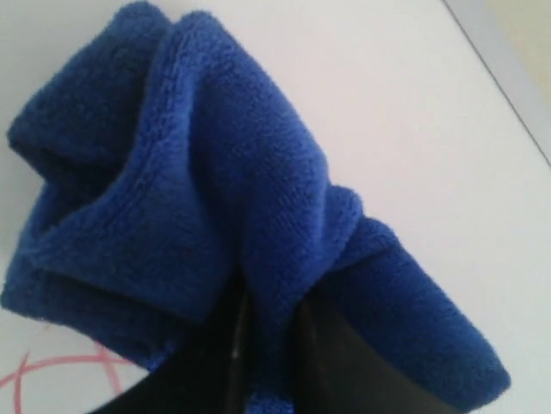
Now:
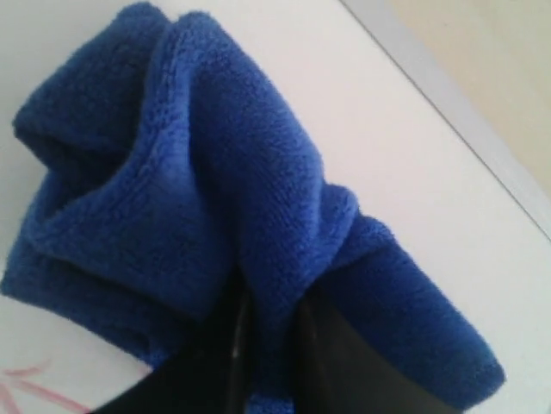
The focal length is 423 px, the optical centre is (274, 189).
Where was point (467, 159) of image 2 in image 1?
[540, 161]
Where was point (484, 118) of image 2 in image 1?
out of view
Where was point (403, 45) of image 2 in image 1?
[491, 40]
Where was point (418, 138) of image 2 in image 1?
[495, 135]
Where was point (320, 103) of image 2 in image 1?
[406, 91]
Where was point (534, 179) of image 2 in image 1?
out of view
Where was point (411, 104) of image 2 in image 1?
[492, 100]
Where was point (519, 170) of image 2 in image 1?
out of view
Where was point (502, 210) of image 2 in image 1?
out of view
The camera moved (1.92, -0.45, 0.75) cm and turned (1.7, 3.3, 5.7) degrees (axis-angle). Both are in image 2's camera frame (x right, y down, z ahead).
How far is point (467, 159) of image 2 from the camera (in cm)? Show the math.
In image 1: (540, 161)
Lens distortion: small
With the camera's turn undone = (540, 161) rotated by (-1.7, -3.3, -5.7) degrees = (503, 150)
Parallax in x = 503 − 467 = 36 px
Pixels from centre = 503 − 274 = 229 px
Depth = (focal length × move right − pixels from centre × move ahead) ÷ parallax = (423 × 1.92 − 229 × 0.75) ÷ 36 = (812.16 − 171.75) ÷ 36 = 640.41 ÷ 36 = 17.8 cm
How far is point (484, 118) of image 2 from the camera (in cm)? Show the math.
In image 1: out of view, so can't triangulate
Depth ≈ 18.8 cm
